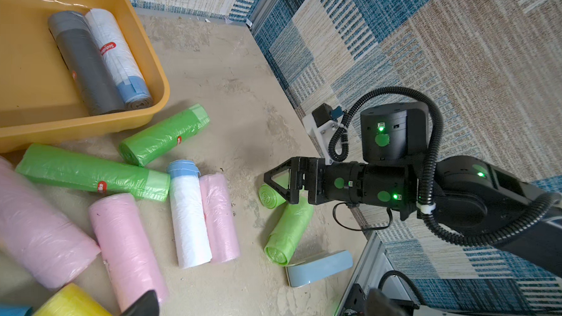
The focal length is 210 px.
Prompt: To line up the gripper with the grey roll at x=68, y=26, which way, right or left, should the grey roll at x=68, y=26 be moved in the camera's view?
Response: Right

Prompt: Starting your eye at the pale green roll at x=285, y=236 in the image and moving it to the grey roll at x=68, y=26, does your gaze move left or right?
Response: Left

